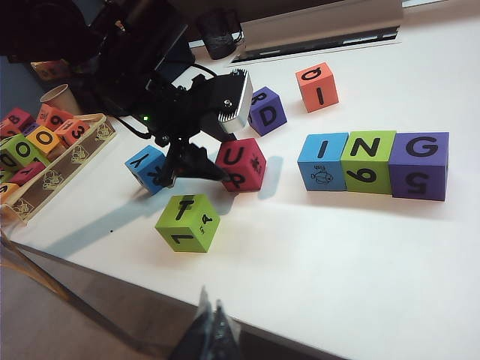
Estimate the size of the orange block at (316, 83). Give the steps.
Physical span ≈ 6.7 cm
Endpoints: (311, 67), (324, 106)
Span in the image = √((324 − 311)² + (106 − 67)²) = 41 px
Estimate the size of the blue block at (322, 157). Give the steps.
Physical span ≈ 7.0 cm
Endpoints: (322, 190), (323, 133)
Span in the image = √((323 − 322)² + (190 − 133)²) = 57 px
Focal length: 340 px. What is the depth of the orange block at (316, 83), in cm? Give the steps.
Depth = focal length × physical span ÷ span in the image = 340 × 6.7 ÷ 41 = 55.6 cm
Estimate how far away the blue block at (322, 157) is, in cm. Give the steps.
Depth = focal length × physical span ÷ span in the image = 340 × 7.0 ÷ 57 = 41.8 cm
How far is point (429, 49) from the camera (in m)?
0.560
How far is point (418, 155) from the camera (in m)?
0.338
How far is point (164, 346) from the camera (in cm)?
118.8
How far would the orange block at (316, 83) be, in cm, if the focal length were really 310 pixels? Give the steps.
Depth = focal length × physical span ÷ span in the image = 310 × 6.7 ÷ 41 = 50.7 cm
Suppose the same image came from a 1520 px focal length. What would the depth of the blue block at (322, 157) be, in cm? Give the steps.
Depth = focal length × physical span ÷ span in the image = 1520 × 7.0 ÷ 57 = 186.7 cm
